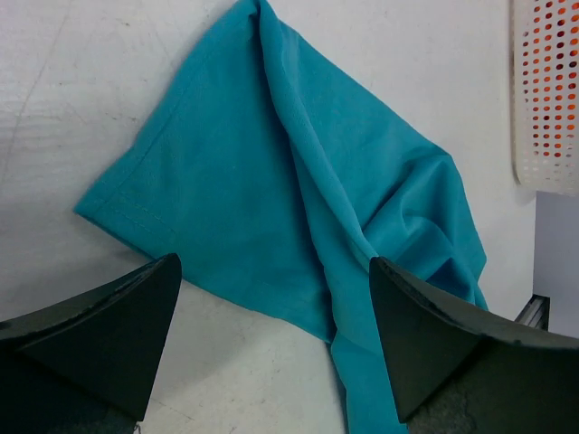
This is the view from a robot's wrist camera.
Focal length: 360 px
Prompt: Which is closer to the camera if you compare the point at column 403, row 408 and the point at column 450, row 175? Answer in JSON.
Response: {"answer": "point at column 403, row 408"}

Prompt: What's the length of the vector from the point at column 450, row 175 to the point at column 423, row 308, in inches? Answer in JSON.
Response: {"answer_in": 9.3}

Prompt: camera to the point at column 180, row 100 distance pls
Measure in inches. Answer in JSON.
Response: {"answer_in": 6.4}

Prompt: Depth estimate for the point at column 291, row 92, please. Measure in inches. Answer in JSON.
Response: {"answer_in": 7.2}

